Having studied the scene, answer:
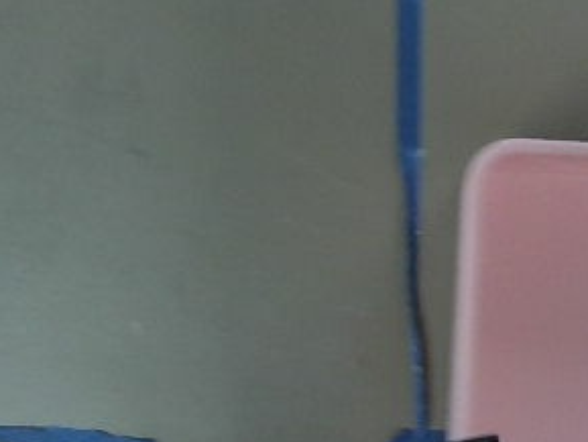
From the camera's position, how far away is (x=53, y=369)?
15.22 inches

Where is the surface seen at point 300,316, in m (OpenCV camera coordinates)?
(0.003, 0.038, 0.376)

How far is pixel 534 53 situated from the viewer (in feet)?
1.182

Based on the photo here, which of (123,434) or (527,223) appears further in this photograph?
(123,434)

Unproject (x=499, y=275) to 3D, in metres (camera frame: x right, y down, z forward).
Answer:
(0.080, 0.022, 0.365)

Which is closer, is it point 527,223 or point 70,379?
point 527,223

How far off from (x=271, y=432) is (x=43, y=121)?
15.3cm

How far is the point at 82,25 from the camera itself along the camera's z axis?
0.374m

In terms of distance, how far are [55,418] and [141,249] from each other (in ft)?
0.255

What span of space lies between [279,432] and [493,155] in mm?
164

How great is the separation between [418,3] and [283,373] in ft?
0.508

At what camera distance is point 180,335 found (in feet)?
1.250

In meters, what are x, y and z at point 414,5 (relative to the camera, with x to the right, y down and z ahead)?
(0.046, -0.083, 0.363)

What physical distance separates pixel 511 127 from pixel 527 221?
37mm

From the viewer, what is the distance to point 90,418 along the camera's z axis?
38.7 centimetres

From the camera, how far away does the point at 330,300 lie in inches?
14.73

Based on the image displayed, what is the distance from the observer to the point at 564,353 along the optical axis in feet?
1.199

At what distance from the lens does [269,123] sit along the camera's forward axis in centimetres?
37.1

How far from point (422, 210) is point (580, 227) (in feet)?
0.203

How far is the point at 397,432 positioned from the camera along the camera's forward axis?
376mm
